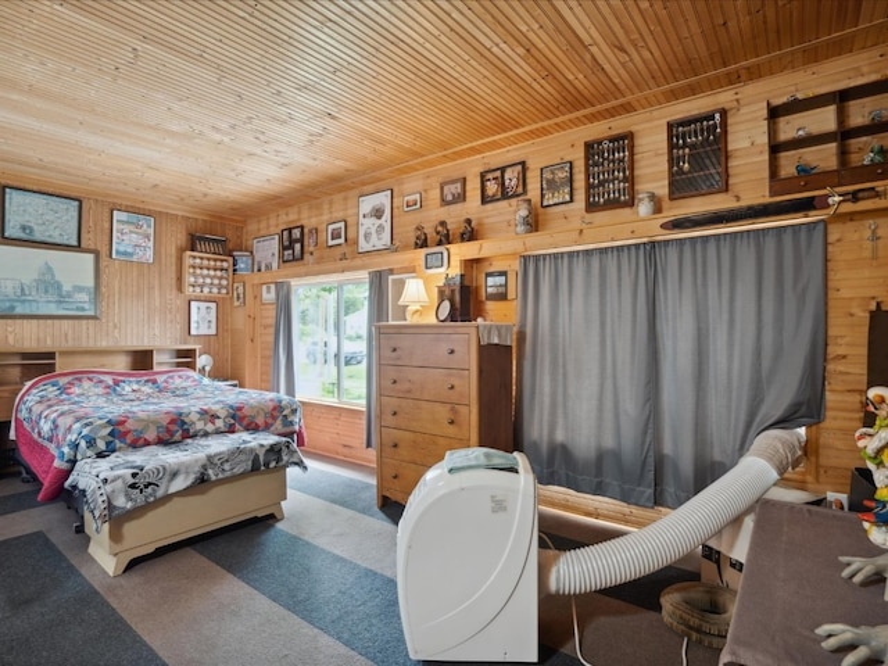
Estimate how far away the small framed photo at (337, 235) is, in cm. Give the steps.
Edge pixels: (336, 221), (336, 246)
Physical size ≈ 26.8 cm
Apparent size = 246 - 221 = 25 px
Focal length ≈ 480 px
Depth = focal length · physical size / apparent size = 480 · 26.8 / 25 = 514.6 cm
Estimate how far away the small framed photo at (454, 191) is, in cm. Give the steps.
Edge pixels: (453, 179), (453, 204)
Physical size ≈ 22.2 cm
Apparent size = 204 - 179 = 25 px
Depth = focal length · physical size / apparent size = 480 · 22.2 / 25 = 426.2 cm
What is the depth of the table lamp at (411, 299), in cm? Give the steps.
Edge pixels: (411, 276), (411, 321)
Physical size ≈ 36.3 cm
Apparent size = 321 - 276 = 45 px
Depth = focal length · physical size / apparent size = 480 · 36.3 / 45 = 387.2 cm
